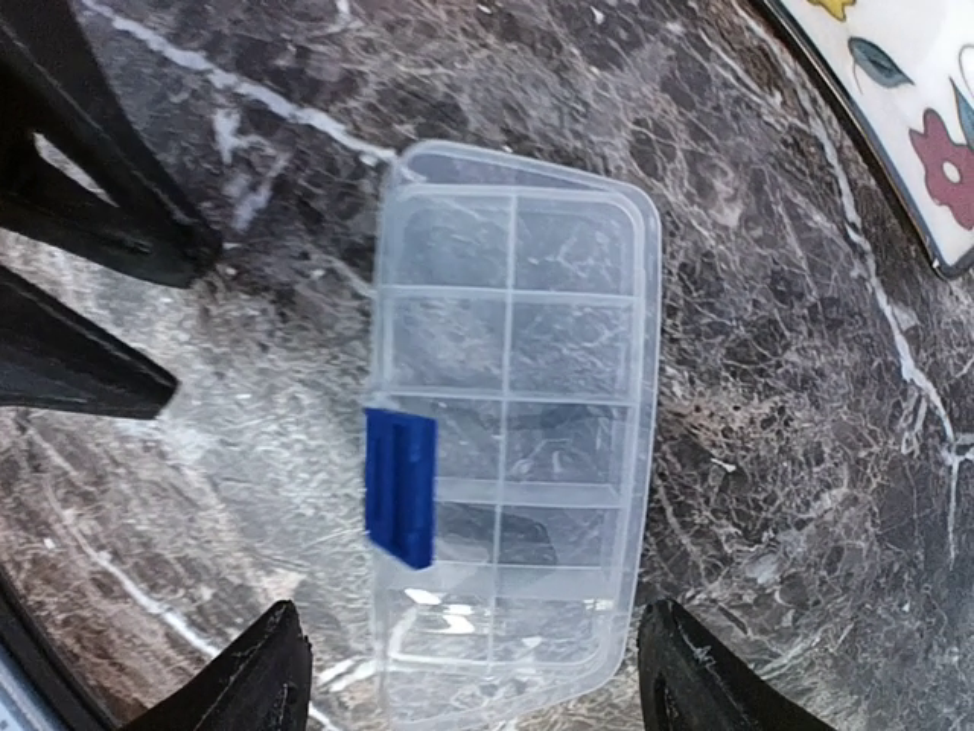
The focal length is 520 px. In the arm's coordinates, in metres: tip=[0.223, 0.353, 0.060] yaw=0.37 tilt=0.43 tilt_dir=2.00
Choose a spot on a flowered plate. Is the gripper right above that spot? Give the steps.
Flowered plate: at (884, 64)
Where the gripper would land: (479, 547)
Error right in the image: about 0.142 m
Error up in the image: about 0.155 m
Image right, in the arm's axes = (cos(yaw), sin(yaw)) = (cos(0.37), sin(0.37)) = (0.932, 0.362)
Image up, in the arm's axes = (-sin(yaw), cos(yaw)) = (-0.362, 0.932)
Move = error right * image right + error up * image up = 0.142 * (0.932, 0.362) + 0.155 * (-0.362, 0.932) = (0.076, 0.196) m
Target = tip + move = (0.223, 0.353) + (0.076, 0.196) = (0.299, 0.549) m
Length of the move = sqrt(0.076^2 + 0.196^2) = 0.210 m
Lined up (within 0.02 m)? 0.210 >= 0.02, so no
